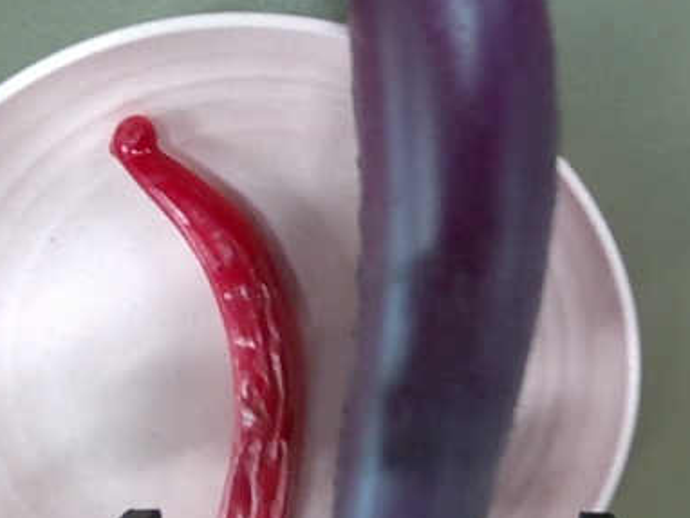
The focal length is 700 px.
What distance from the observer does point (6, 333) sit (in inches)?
7.62

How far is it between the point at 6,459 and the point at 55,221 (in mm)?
69

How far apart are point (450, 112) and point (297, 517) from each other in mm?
141

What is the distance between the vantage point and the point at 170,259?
19.2 centimetres

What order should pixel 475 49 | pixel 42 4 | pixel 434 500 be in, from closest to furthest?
pixel 475 49 → pixel 434 500 → pixel 42 4

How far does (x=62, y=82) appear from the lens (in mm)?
165

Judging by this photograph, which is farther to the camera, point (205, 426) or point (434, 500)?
point (205, 426)

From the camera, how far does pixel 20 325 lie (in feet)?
0.636

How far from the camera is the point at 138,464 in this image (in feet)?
0.678

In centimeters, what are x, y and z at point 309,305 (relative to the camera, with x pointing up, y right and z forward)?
(-1.3, -0.9, 19.9)

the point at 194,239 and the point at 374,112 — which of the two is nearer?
the point at 374,112

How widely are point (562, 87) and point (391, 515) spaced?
0.394 ft

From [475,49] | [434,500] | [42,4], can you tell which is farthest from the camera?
[42,4]

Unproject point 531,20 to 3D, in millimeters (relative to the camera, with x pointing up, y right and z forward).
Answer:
(44, 34, 125)

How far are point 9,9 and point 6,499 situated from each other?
13.0 cm

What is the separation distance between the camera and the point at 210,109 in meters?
0.180

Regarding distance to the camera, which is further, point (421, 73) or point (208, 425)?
point (208, 425)

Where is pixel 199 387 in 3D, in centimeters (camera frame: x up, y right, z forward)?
(-3.6, -4.0, 20.2)

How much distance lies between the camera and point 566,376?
0.196 m

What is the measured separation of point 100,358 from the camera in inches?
7.80

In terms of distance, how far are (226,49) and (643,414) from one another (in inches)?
6.46

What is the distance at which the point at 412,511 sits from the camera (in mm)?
154
